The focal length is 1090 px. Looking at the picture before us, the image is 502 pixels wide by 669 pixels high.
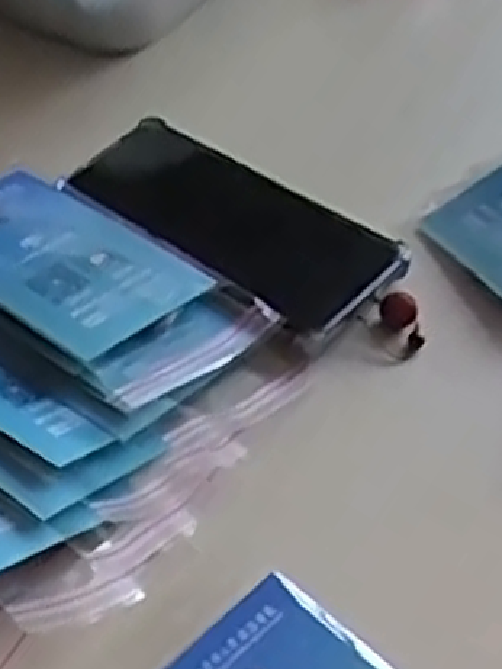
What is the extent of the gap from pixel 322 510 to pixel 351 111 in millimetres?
418

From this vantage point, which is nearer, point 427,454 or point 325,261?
point 427,454

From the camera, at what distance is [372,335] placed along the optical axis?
49.3 centimetres

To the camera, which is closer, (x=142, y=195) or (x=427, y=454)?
(x=427, y=454)

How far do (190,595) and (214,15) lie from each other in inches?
18.35

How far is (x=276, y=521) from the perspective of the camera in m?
0.45

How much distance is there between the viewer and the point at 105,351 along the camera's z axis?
44.8 centimetres

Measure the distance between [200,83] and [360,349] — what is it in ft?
1.22

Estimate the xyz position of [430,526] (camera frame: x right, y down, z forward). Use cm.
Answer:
(7.2, 7.8, 44.9)

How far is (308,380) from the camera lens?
47.0 cm

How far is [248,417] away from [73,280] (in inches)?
3.90

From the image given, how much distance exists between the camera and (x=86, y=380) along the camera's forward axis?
0.44 meters

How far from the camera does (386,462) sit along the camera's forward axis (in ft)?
1.48

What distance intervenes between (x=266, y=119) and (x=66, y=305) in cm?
38.6

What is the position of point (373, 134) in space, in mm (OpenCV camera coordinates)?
(85, -141, 811)

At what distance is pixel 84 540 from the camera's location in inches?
15.50

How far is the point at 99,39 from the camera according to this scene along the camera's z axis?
0.64 metres

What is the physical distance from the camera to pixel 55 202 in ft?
1.73

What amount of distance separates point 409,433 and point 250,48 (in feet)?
1.32

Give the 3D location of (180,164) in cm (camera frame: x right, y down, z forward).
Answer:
(-3.6, -8.3, 54.8)
